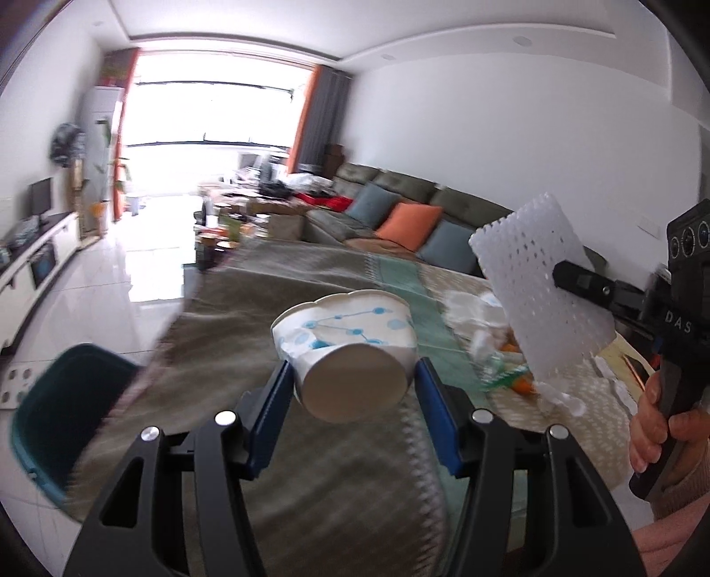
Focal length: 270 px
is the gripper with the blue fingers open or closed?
partly open, fingers apart

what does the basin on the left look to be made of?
plastic, by the look of it

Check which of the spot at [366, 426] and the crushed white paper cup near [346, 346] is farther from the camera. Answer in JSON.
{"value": "spot at [366, 426]"}

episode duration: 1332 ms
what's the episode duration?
The episode duration is 1332 ms.

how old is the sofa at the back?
can't tell from the photo

